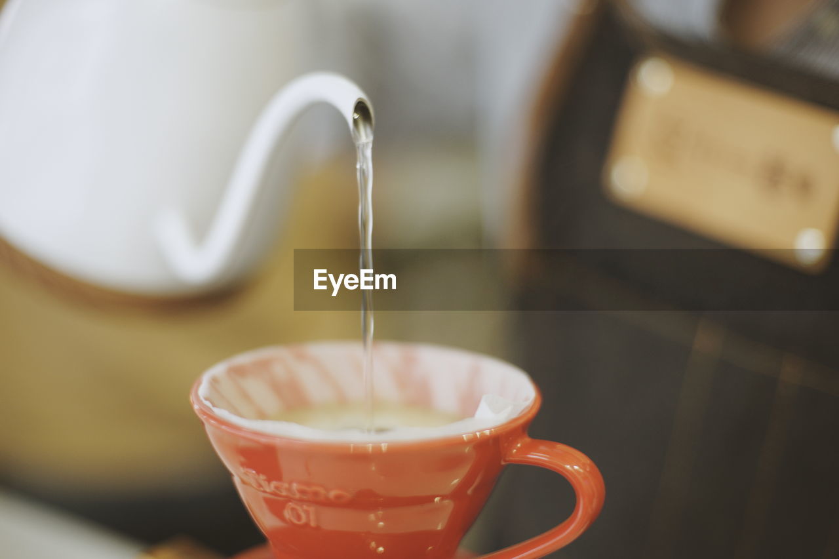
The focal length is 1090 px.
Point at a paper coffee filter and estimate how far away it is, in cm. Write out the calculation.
Position in the image: (344, 383)
Endpoints: (200, 385), (533, 388)
Span in pixels = √((533 − 200)² + (388 − 385)²) = 333 px
True span ≈ 9.2 cm
Depth = focal length × true span / span in pixels = 1090 × 9.2 / 333 = 30.1 cm
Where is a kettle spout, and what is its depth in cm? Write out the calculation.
Position in the image: (251, 178)
Endpoints: (172, 270), (343, 77)
Span in pixels = √((343 − 172)² + (270 − 77)²) = 258 px
True span ≈ 8.4 cm
Depth = focal length × true span / span in pixels = 1090 × 8.4 / 258 = 35.5 cm
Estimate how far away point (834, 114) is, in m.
0.465
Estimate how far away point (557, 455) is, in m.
0.272
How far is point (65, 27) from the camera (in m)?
0.365
